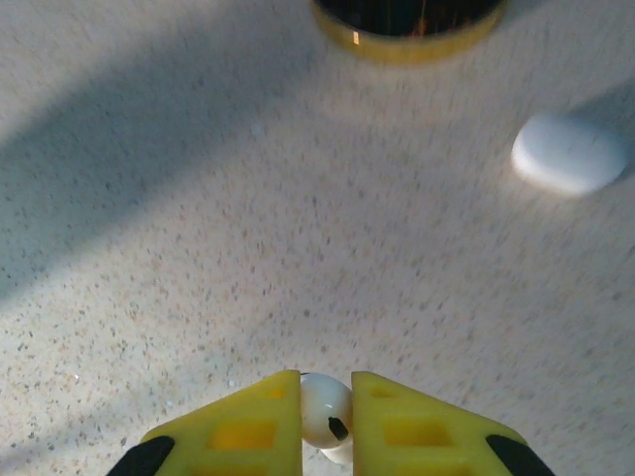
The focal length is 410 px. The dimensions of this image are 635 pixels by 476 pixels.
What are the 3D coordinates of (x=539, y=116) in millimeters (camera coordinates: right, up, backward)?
(135, 74, -243)

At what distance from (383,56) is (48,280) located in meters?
0.285

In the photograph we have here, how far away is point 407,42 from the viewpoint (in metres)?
0.273

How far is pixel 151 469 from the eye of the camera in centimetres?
5.5

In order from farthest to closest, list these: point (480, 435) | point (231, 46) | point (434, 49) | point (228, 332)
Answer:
point (231, 46) > point (434, 49) > point (228, 332) > point (480, 435)

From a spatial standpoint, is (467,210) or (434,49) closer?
(467,210)

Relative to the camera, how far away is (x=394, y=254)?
254mm

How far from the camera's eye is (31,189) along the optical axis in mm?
308

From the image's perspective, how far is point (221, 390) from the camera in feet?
0.806

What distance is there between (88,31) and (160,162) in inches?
6.02

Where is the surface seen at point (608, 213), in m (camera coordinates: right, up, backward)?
(0.178, 0.015, -0.243)

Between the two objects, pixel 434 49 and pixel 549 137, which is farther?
pixel 434 49

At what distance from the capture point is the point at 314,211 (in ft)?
0.887

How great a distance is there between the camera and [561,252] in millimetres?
240

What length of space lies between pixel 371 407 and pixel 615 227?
0.242 metres

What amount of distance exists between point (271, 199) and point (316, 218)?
1.36 inches

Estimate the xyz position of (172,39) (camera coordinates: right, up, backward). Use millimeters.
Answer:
(-118, 161, -330)

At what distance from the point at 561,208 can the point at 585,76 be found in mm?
98

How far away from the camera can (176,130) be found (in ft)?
0.998

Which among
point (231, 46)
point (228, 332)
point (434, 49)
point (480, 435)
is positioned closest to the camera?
point (480, 435)

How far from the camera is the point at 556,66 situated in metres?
0.275

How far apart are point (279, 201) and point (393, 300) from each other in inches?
3.96

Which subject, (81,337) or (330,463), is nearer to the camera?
(330,463)
